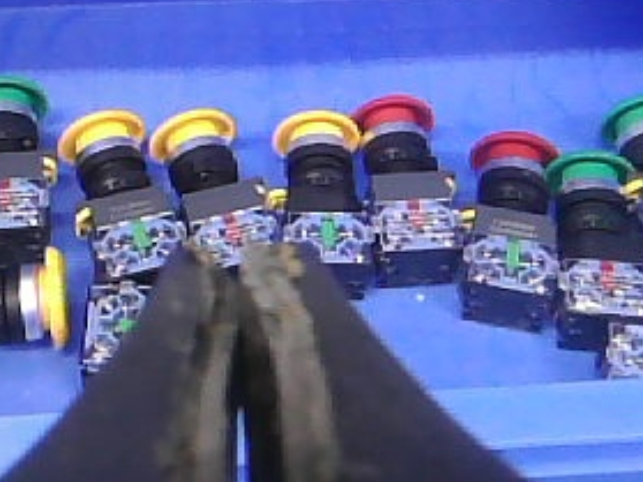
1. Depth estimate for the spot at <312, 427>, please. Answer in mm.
81 millimeters
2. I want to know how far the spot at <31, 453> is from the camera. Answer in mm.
77 millimeters
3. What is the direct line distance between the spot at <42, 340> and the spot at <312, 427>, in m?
0.373 meters
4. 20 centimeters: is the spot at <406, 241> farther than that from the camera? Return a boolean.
true
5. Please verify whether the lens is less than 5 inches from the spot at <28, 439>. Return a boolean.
false
